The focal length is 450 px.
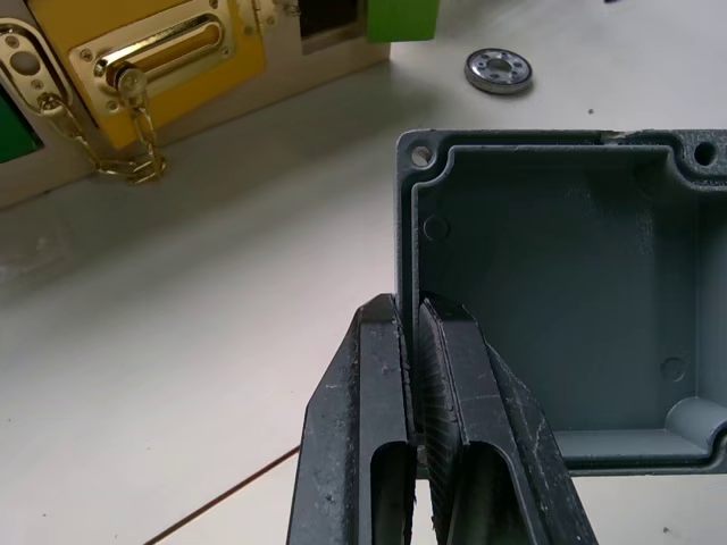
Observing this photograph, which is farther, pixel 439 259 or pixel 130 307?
pixel 130 307

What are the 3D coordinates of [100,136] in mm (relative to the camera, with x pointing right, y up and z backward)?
(-154, 78, -257)

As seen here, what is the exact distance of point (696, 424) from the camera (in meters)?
0.100

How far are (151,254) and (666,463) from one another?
0.253m

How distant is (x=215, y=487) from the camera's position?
0.197 meters

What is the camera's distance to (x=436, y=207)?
10.2 cm

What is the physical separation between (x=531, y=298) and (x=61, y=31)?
234 mm

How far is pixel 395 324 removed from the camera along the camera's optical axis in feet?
0.260

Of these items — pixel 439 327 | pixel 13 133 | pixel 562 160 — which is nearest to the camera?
pixel 439 327

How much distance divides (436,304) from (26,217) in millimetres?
289

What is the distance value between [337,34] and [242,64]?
0.077m

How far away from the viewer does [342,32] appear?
0.303 metres

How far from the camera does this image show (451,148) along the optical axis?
90 mm

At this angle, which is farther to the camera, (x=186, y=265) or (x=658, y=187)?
(x=186, y=265)

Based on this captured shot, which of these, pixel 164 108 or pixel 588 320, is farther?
pixel 164 108

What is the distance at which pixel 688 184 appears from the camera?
9.4 cm

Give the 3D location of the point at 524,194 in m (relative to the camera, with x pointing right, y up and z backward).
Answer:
(0.037, 0.018, -0.103)

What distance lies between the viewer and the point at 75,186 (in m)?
0.280

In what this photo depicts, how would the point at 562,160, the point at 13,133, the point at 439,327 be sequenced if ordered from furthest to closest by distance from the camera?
1. the point at 13,133
2. the point at 562,160
3. the point at 439,327

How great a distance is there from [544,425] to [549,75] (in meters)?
0.363

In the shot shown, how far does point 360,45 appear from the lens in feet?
1.058

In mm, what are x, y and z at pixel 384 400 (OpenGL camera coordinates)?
(3, -19, -65)

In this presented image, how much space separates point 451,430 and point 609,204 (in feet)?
0.235
